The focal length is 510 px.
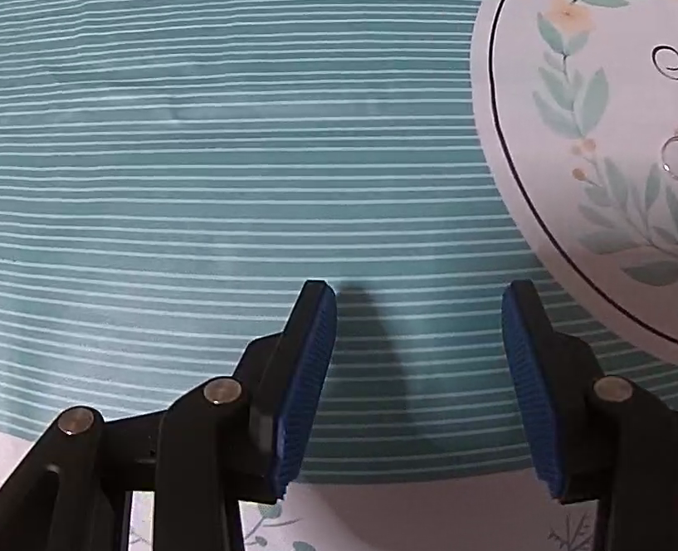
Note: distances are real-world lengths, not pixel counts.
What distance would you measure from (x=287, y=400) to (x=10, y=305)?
11.9 cm

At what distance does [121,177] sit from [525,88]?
0.14m

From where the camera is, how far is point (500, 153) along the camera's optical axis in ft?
0.49

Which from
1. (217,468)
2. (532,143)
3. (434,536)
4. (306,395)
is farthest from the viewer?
(532,143)

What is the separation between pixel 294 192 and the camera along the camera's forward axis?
150mm

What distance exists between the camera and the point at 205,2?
0.17 meters

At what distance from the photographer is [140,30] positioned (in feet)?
0.55

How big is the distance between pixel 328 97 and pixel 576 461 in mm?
129

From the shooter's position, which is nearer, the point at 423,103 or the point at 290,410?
the point at 290,410

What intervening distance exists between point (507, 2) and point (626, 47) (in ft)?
0.16

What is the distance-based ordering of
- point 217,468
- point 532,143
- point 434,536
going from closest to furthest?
point 217,468, point 434,536, point 532,143

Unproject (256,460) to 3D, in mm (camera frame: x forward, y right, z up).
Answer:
(79, -14, -31)

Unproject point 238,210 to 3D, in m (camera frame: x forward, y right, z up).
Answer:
(0.150, -0.030, 0.019)

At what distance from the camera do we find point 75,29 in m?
0.17

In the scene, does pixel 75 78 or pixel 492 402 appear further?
pixel 75 78

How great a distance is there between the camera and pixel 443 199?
14.7 centimetres

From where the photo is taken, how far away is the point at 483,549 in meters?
0.13

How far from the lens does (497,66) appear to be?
0.15 meters

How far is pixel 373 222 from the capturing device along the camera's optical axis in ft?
0.48

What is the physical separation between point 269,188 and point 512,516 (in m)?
0.12

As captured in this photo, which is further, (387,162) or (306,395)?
(387,162)

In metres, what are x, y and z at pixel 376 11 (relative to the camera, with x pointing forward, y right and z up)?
(0.162, 0.011, 0.093)

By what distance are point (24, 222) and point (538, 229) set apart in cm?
17.0
